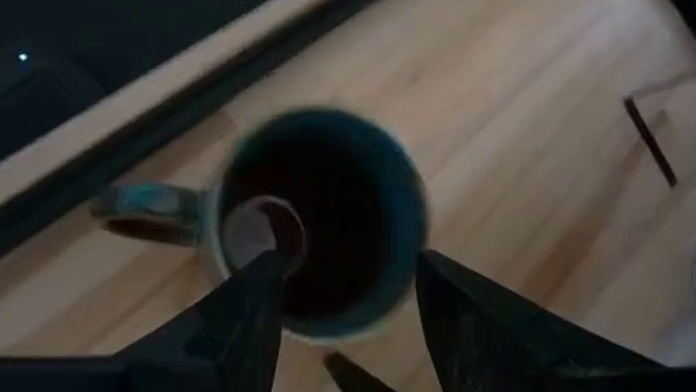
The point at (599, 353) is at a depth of 2.5 inches.
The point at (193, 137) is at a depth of 10.9 inches.
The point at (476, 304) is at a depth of 3.1 inches.
